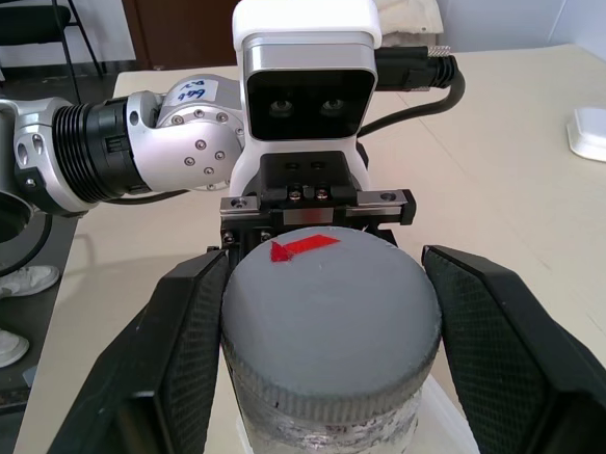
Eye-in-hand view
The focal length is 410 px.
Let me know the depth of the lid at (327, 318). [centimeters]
8.6 centimeters

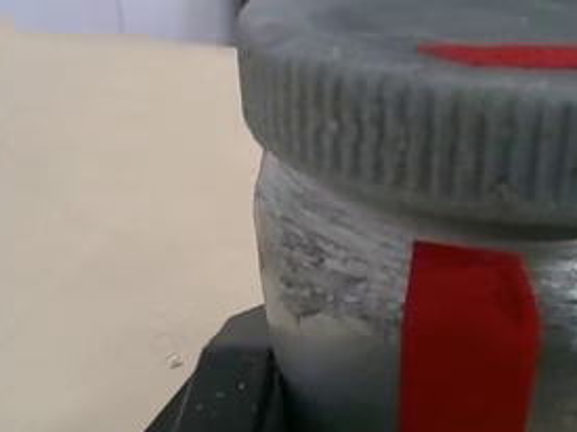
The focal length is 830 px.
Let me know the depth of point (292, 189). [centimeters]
6.4 centimeters

